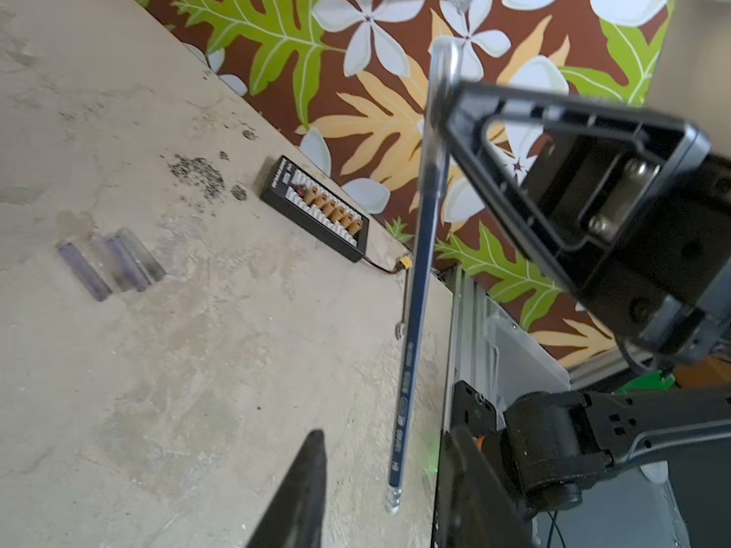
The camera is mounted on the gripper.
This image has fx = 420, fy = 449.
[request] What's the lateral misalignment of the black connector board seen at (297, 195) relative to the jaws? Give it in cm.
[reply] 10.6 cm to the left
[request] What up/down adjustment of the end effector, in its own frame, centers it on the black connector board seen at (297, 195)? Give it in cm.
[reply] 11.2 cm down
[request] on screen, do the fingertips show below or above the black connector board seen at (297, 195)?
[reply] below
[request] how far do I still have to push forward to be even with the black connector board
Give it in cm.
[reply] 39.0 cm
